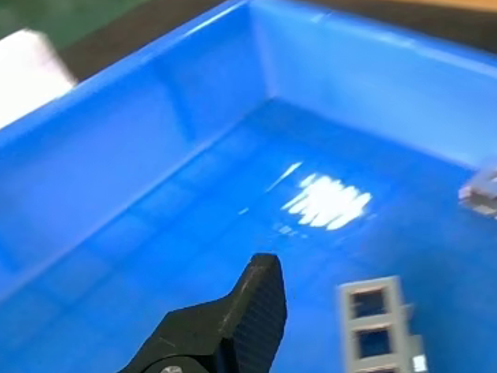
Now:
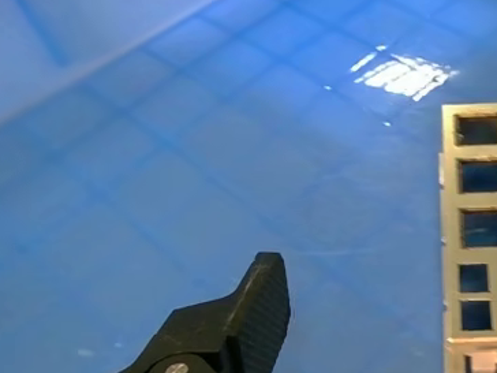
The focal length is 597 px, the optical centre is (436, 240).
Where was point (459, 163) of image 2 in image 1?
[354, 333]
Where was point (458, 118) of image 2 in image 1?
[351, 294]
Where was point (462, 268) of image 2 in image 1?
out of view
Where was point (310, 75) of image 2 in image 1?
[230, 257]
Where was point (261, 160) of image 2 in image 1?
hidden
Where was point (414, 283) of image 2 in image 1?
out of view
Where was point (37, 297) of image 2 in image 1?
out of view
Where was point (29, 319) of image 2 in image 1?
out of view
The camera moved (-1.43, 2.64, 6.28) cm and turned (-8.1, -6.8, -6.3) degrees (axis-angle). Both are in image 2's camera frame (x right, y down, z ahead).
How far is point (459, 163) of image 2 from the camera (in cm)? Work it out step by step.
Same point in image 1: (354, 333)
Lens distortion: small
Corrected for the turn = (354, 333) rotated by (8.1, 6.8, 6.3) degrees = (421, 242)
Shift in y = 242 - 163 = 79 px
Pixels from centre = 242 - 240 = 2 px
Depth = (focal length * move down - pixels from centre * move ahead) / shift = (597 * 2.64 - 2 * 6.28) / 79 = (1576.08 - 12.56) / 79 = 1563.52 / 79 = 19.8 cm
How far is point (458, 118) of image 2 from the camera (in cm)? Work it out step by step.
Same point in image 1: (351, 294)
Lens distortion: small
Corrected for the turn = (351, 294) rotated by (8.1, 6.8, 6.3) degrees = (422, 204)
Shift in y = 204 - 118 = 86 px
Pixels from centre = 204 - 240 = -36 px
Depth = (focal length * move down - pixels from centre * move ahead) / shift = (597 * 2.64 - (-36) * 6.28) / 86 = (1576.08 - (-226.08)) / 86 = 1802.16 / 86 = 21.0 cm
